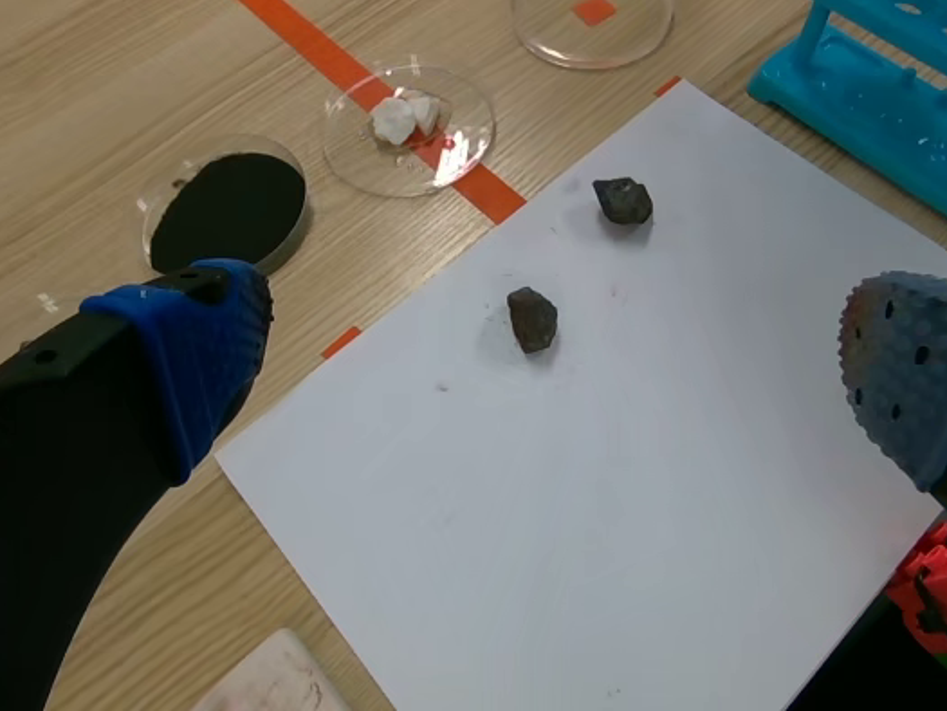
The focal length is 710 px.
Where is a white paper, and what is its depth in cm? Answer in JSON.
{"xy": [650, 497], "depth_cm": 32.3}
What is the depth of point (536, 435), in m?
0.341
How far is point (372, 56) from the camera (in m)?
0.473
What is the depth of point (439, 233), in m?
0.403
